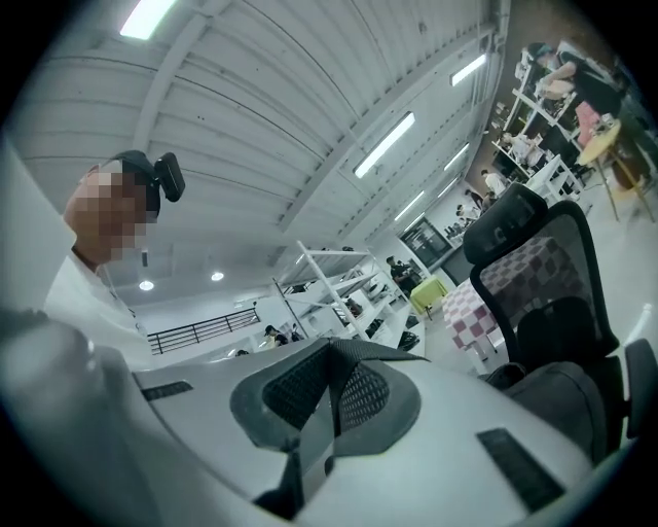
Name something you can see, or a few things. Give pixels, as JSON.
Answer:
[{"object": "dark grey rounded mass", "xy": [562, 398]}, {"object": "chair", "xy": [544, 273]}]

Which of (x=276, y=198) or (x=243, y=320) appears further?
(x=243, y=320)

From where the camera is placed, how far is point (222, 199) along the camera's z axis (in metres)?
1.525

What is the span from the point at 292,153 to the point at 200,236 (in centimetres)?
147.5

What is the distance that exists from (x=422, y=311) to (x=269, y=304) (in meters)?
6.368

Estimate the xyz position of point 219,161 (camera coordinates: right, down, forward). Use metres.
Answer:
(-1.077, -0.996, 1.179)

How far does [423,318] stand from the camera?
3003 mm

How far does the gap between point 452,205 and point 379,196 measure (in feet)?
13.962

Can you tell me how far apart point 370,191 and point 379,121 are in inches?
69.12

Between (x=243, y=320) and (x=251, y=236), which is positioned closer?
(x=251, y=236)

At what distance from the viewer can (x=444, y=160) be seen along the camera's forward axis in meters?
3.866

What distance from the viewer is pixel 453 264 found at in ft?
4.545

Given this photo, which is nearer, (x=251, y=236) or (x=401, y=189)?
(x=251, y=236)

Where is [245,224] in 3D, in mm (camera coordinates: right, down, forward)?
(-1197, -539, 2026)

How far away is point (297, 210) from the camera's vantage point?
222.2 centimetres

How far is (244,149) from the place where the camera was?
124.2 cm

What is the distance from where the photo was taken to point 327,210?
294.2cm

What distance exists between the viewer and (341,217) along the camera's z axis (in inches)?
137.09
